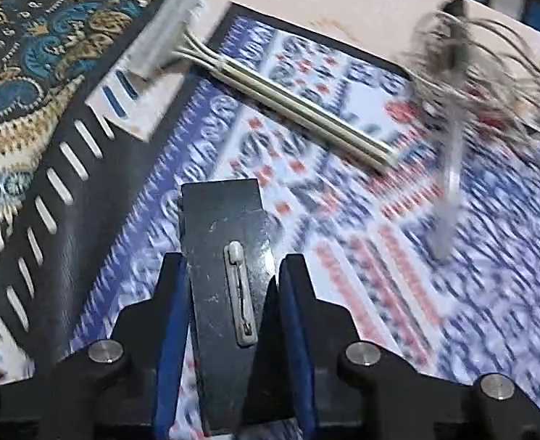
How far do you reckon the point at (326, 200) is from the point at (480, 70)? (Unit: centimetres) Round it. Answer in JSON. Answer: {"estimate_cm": 12}
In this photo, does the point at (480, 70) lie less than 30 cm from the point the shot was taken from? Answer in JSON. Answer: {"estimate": true}
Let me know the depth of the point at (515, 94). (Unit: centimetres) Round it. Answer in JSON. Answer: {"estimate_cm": 20}
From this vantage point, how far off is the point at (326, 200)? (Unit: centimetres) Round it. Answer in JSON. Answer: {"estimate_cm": 15}
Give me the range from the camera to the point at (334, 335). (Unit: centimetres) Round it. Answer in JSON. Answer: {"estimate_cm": 9}
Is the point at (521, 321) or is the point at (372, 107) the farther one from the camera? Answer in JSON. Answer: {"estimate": "point at (372, 107)"}
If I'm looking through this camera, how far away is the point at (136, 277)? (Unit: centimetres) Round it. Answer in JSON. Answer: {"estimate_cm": 13}
